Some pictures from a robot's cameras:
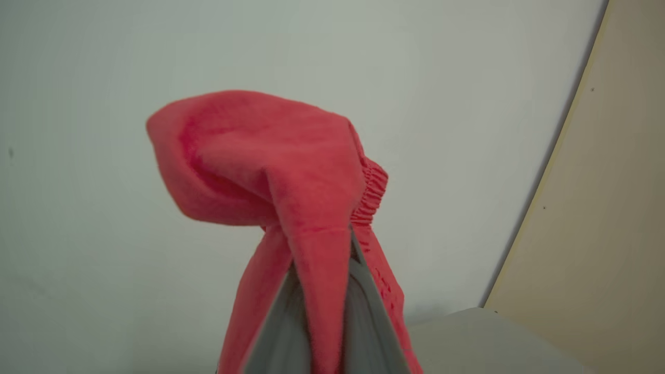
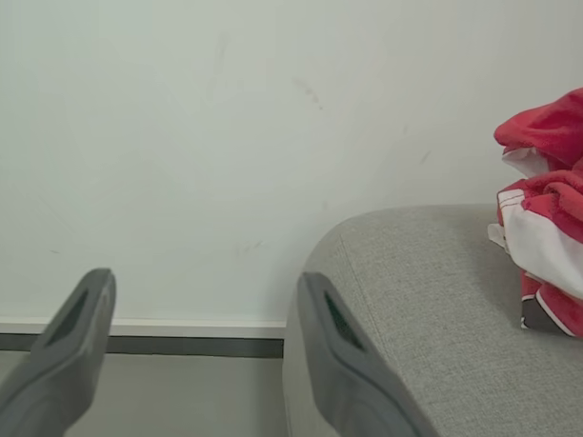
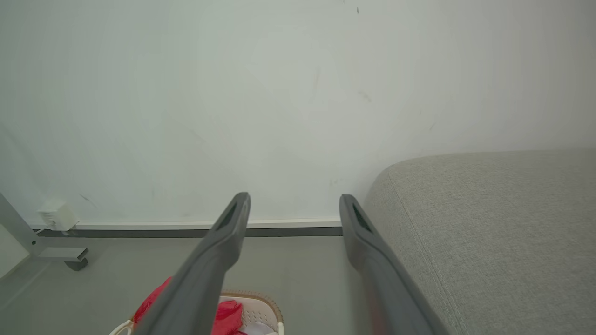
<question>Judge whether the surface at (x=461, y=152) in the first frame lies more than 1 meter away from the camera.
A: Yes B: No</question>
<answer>B</answer>
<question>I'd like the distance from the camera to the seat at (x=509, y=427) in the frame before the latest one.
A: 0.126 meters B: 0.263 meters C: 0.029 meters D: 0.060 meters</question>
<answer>B</answer>
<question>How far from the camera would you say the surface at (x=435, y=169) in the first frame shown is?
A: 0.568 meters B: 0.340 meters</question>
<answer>A</answer>
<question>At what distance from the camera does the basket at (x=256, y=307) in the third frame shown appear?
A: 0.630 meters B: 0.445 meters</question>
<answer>B</answer>
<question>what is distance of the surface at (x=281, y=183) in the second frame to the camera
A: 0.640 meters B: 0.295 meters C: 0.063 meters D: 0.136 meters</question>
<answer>A</answer>
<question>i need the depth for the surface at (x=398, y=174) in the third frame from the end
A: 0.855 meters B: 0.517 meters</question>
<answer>B</answer>
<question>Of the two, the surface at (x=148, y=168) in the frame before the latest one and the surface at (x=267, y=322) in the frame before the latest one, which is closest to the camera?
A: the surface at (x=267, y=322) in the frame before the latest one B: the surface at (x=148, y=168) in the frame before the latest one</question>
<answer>B</answer>
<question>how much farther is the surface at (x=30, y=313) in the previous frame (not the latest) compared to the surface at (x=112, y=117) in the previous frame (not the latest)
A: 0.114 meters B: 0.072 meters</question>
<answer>A</answer>
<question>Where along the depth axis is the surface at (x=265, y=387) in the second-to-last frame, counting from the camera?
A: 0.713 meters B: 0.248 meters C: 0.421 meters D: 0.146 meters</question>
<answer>A</answer>
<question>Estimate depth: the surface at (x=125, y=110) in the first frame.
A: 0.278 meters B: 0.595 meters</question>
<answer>A</answer>
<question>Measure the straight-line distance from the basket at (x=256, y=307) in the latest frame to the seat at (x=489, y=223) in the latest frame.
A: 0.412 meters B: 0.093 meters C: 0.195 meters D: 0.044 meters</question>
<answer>A</answer>
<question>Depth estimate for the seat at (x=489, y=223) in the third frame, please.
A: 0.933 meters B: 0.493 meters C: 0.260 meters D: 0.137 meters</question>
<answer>C</answer>
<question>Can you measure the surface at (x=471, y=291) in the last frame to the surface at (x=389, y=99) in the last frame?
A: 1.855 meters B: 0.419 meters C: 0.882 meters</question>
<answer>B</answer>
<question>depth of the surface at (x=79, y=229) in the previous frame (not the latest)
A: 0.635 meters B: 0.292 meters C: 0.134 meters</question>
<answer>A</answer>
